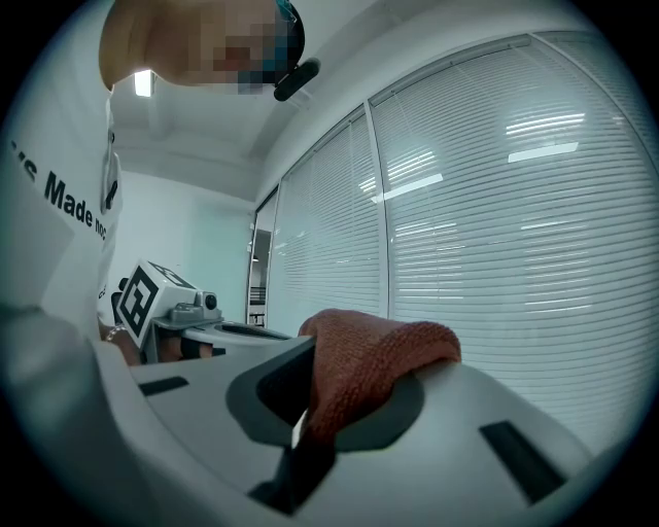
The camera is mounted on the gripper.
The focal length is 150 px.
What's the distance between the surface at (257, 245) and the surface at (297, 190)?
117.3 centimeters
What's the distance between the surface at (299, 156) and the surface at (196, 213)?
146.9 centimeters
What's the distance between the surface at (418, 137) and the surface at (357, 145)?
34.4 centimeters
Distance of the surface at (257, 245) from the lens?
198.5 centimeters
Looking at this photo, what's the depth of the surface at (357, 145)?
71.3 centimeters
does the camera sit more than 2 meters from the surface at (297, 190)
no
